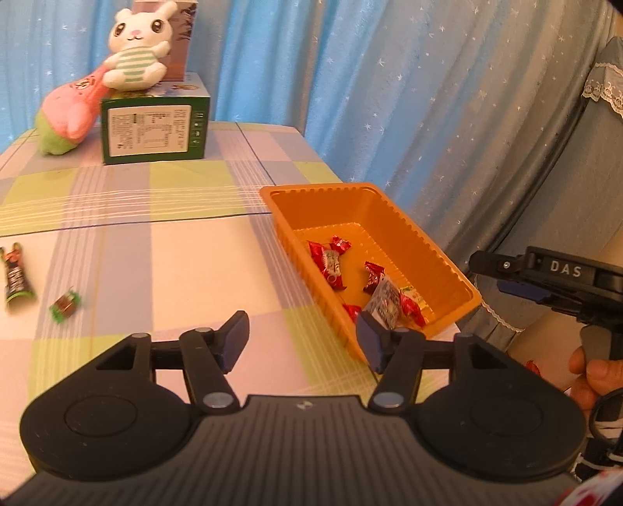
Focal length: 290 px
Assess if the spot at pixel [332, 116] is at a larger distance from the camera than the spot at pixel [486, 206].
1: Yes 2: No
2
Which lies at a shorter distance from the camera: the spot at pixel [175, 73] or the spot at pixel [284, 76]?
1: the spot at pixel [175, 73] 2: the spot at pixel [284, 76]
1
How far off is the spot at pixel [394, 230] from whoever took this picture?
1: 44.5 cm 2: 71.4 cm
1
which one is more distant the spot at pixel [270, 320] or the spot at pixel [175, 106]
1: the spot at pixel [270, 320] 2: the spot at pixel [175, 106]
2
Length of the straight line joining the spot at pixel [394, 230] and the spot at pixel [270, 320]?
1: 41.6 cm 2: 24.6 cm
2
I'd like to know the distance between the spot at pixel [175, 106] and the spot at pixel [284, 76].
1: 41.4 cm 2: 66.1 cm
1
